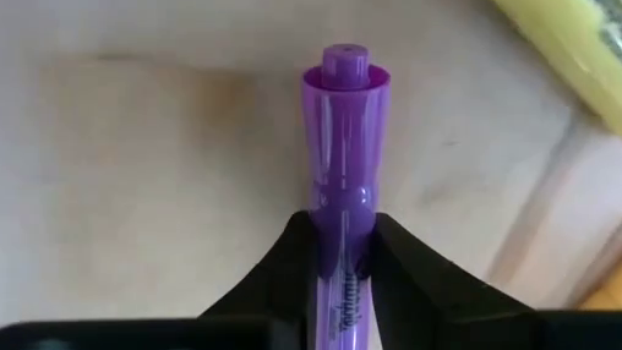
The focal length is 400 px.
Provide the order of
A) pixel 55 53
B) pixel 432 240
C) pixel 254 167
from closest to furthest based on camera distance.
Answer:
pixel 55 53, pixel 254 167, pixel 432 240

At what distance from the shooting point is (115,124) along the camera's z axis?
9.4cm

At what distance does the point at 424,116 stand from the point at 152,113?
0.224ft

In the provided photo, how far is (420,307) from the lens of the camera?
6.6 cm

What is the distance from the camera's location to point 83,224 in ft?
0.353

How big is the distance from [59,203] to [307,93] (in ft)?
0.239

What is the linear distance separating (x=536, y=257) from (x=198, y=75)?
13.0 cm

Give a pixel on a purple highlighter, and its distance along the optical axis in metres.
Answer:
(343,134), 0.079 metres

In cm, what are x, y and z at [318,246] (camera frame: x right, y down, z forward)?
(0.2, 1.7, 9.4)

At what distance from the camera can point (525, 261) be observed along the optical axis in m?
0.144

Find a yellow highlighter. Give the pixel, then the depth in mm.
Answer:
(589, 34), 85 mm

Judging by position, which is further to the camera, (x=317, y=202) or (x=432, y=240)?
(x=432, y=240)

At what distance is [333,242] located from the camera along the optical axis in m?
0.091

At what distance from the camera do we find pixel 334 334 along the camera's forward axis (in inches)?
3.94

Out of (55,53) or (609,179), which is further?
(609,179)

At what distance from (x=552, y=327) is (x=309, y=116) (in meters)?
0.057

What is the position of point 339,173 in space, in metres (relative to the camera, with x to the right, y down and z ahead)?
(0.006, 0.000, 0.083)

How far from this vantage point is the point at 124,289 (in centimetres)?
12.3

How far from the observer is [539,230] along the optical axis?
0.136m
